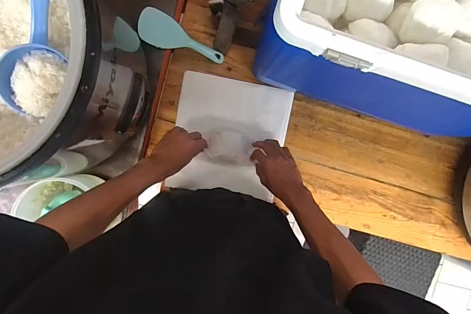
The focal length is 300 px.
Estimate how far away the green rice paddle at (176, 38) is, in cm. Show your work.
Edges: (138, 18), (223, 61)
Physical size ≈ 20.5 cm
Size in pixels = √((223 − 138)² + (61 − 18)²) = 95 px
Depth = focal length × physical size / size in pixels = 300 × 20.5 / 95 = 64.7 cm
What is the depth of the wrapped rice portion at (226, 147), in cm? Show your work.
Edges: (206, 138), (253, 148)
Physical size ≈ 11.1 cm
Size in pixels = √((253 − 206)² + (148 − 138)²) = 48 px
Depth = focal length × physical size / size in pixels = 300 × 11.1 / 48 = 69.4 cm
